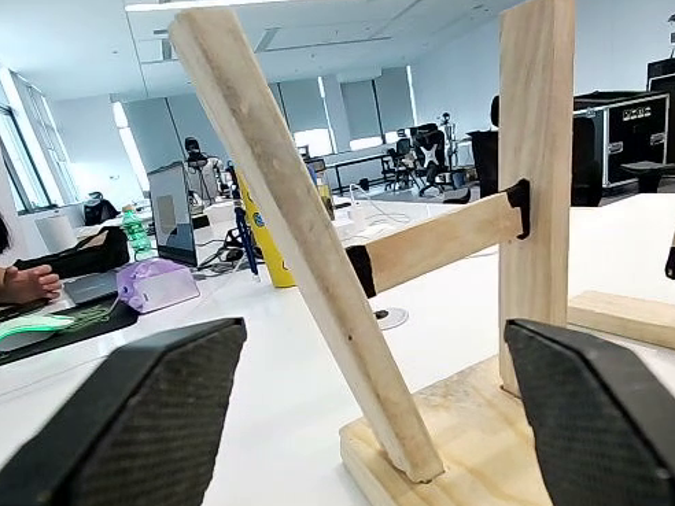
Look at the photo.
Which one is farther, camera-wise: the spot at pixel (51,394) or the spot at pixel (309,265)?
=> Probably the spot at pixel (51,394).
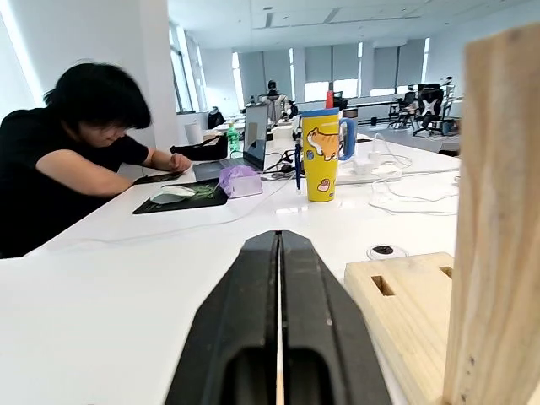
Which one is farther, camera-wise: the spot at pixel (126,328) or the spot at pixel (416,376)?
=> Probably the spot at pixel (126,328).
